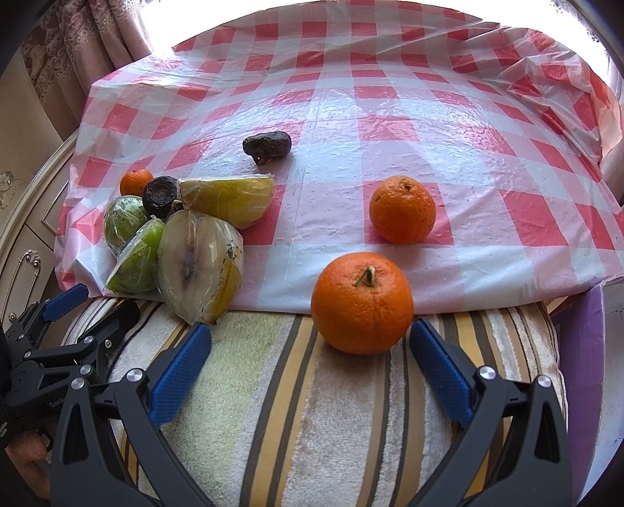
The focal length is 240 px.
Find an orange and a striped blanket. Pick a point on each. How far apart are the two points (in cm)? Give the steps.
Orange: at (362, 305), depth ≈ 8.5 cm
Striped blanket: at (282, 419), depth ≈ 7.8 cm
Offset in the image plane ≈ 5.5 cm
Depth offset = 8.5 − 7.8 = 0.7 cm
Straight-line distance = √(offset in the image plane² + depth offset²) = √(5.5² + 0.7²) = 5.5 cm
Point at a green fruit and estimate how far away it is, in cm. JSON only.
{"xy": [135, 273], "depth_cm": 12.8}
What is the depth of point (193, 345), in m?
0.091
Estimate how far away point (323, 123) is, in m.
0.224
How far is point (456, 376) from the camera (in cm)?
6.4
